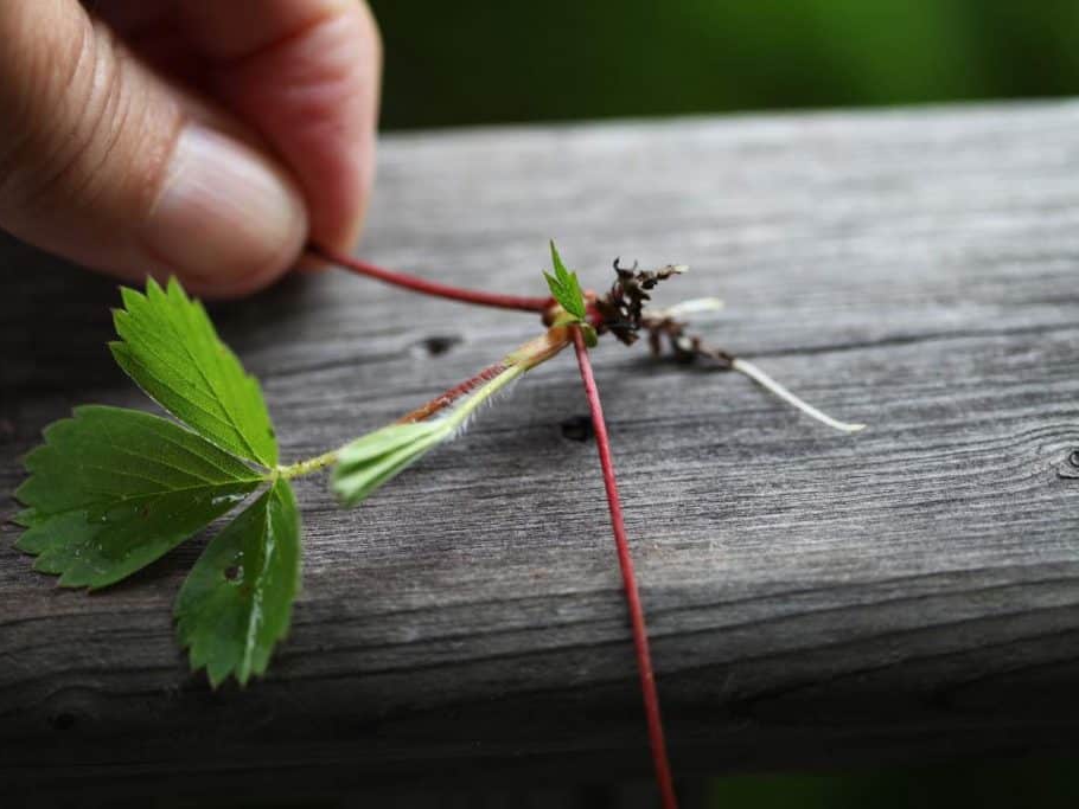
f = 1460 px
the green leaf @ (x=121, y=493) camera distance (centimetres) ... 14.1
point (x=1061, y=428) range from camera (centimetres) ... 15.1
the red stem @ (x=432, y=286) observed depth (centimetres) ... 17.3
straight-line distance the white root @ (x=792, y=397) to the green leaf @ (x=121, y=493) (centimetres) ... 7.0
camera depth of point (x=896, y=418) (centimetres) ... 15.4
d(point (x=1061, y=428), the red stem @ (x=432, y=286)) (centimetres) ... 7.1
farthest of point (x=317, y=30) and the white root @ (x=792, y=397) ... point (x=317, y=30)
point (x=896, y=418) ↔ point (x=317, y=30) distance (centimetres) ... 8.6
